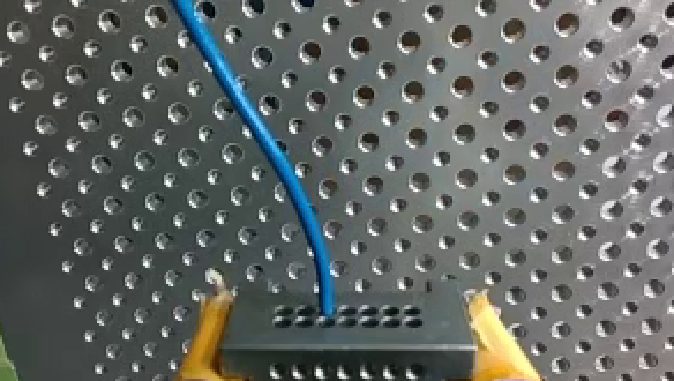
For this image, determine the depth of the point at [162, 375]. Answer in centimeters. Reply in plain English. The point at [162, 375] appears at a camera distance of 35.6 cm.
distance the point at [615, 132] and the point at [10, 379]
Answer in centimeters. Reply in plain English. In the real scene, the point at [615, 132] and the point at [10, 379] are separated by 32.3 cm, point to point.
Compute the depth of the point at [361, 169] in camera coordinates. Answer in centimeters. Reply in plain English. The z-distance from the camera to the point at [361, 169] is 30.3 cm.
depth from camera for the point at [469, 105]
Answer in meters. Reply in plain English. In this image, the depth of the point at [469, 105] is roughly 0.288 m.
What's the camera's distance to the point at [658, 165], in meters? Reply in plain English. The depth of the point at [658, 165] is 0.295 m.
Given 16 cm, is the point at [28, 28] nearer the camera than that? No
